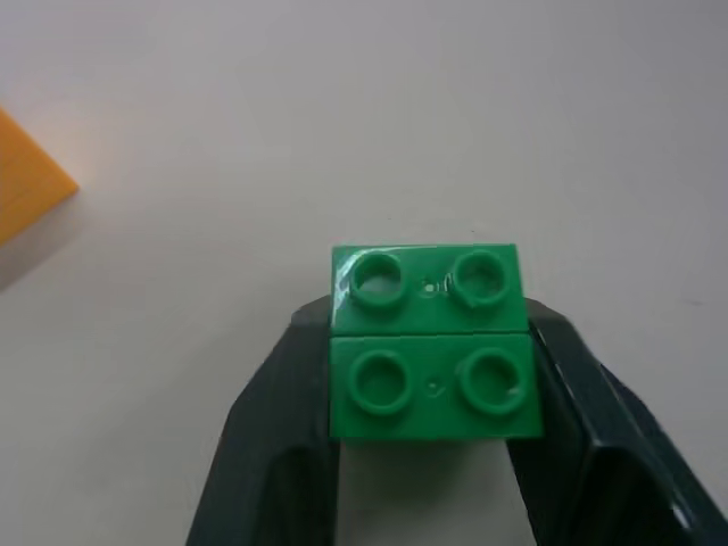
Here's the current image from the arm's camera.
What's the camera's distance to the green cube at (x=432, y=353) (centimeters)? Around 7.3 cm.
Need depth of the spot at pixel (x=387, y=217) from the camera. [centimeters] It's roughly 11.5 cm from the lens.
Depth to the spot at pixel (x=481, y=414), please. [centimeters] The spot at pixel (x=481, y=414) sits about 7.0 cm away.
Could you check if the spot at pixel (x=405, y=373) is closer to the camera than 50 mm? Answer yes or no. No.
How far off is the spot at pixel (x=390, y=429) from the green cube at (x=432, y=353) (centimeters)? 1.4 cm or so.
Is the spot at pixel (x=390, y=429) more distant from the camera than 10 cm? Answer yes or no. No.
